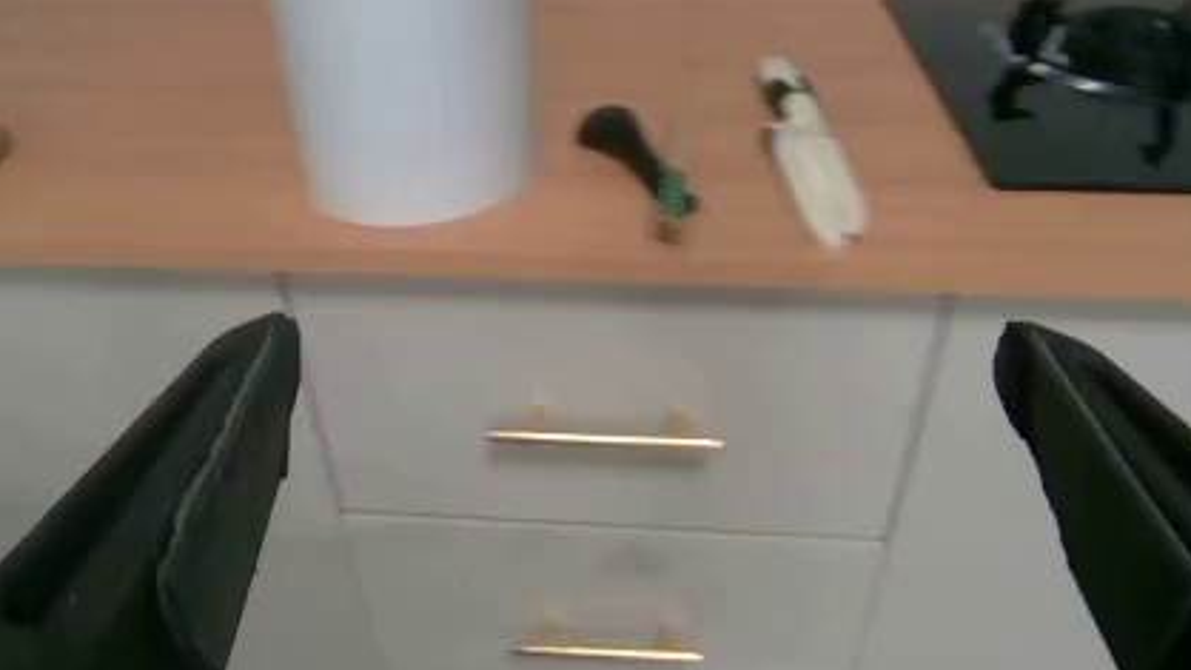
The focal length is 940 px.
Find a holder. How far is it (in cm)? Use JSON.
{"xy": [391, 29], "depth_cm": 47.1}
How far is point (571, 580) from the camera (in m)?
0.723
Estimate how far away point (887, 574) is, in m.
0.684
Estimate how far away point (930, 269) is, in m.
0.509
